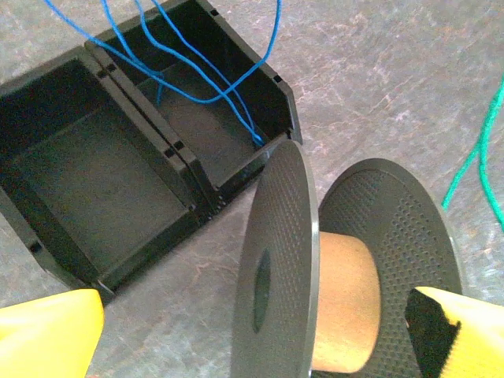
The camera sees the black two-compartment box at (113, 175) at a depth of 31 centimetres.
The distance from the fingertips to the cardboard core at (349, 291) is 10 centimetres.
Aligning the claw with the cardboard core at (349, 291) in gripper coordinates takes 5 centimetres right and 5 centimetres down.
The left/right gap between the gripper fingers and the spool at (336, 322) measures 5 centimetres right.
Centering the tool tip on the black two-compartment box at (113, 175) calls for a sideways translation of 14 centimetres left.
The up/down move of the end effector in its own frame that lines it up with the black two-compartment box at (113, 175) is 5 centimetres down.
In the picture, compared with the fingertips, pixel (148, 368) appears lower.
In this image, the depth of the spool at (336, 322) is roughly 17 centimetres.
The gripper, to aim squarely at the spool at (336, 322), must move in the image down.
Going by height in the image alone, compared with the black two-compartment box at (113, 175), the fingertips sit lower.
